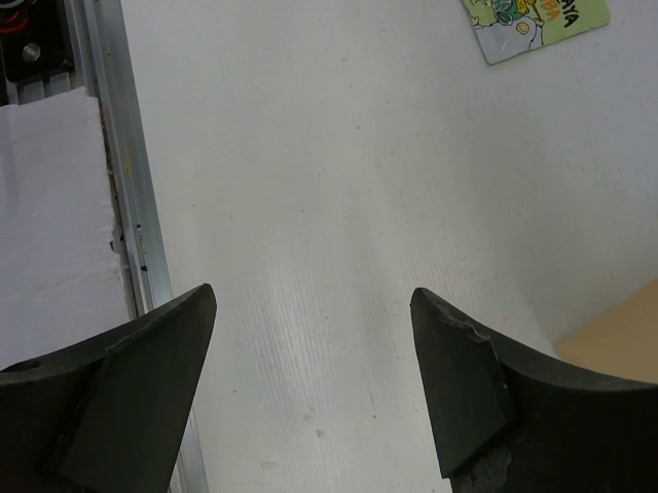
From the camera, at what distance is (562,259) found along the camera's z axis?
32.5cm

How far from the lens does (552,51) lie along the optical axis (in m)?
0.343

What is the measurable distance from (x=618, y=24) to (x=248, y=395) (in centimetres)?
44.8

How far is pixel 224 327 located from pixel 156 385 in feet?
0.865

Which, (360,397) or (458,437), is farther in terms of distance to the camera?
(360,397)

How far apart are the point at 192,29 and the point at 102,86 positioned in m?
0.110

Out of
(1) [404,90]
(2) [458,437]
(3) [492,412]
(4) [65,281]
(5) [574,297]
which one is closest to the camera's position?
(3) [492,412]

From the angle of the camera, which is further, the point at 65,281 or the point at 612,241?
the point at 65,281

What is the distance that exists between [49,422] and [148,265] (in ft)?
1.107

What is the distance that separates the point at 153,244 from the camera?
14.79 inches

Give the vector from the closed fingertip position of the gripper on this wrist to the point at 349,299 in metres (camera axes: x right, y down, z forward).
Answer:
(0.023, 0.023, 0.195)

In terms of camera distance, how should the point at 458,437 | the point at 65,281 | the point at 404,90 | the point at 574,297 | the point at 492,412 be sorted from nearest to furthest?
1. the point at 492,412
2. the point at 458,437
3. the point at 574,297
4. the point at 404,90
5. the point at 65,281

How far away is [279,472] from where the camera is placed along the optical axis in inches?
13.27

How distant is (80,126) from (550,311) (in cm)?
46.7

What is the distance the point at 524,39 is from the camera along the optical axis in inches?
13.53

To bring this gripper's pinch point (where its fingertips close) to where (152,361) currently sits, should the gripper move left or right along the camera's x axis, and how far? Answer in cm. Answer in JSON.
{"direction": "left", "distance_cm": 3.7}

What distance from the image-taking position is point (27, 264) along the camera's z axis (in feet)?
1.276

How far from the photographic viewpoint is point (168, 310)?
0.372 feet

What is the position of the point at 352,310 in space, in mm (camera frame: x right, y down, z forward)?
(19, 49, 343)

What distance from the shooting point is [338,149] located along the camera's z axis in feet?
1.180

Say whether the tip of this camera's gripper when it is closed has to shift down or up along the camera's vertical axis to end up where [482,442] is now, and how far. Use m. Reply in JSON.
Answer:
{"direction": "down", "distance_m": 0.022}

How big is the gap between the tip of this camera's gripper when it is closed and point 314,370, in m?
0.210

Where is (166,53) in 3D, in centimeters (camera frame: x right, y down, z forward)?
(-16.1, -19.6, 39.3)

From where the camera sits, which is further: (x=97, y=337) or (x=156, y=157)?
(x=156, y=157)

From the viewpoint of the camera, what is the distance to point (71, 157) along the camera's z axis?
1.296 feet

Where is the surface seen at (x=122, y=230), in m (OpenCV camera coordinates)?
(-0.197, -0.021, 0.382)

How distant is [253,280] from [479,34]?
295mm
